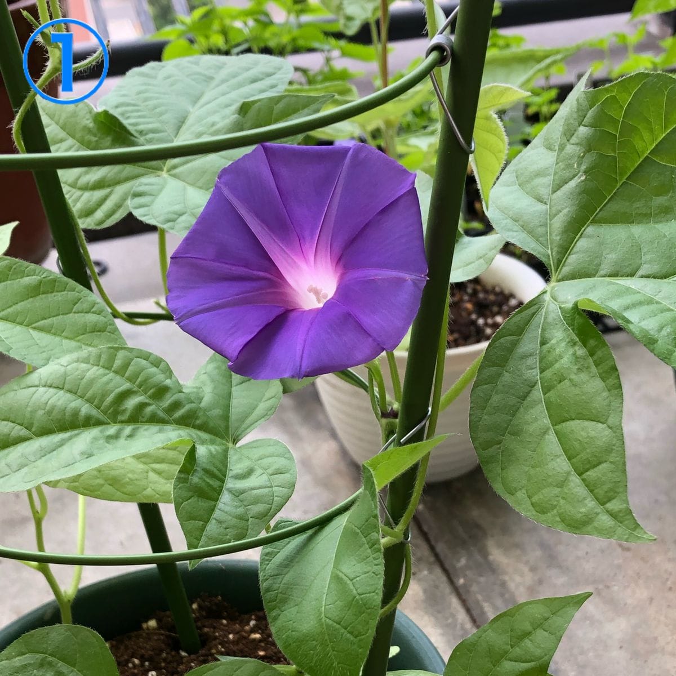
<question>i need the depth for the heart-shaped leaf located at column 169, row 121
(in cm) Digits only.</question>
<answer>46.1</answer>
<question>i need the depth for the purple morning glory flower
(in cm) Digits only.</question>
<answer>37.8</answer>
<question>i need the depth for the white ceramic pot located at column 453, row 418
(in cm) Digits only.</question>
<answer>76.4</answer>
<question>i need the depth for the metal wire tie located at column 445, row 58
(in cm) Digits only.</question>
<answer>33.5</answer>
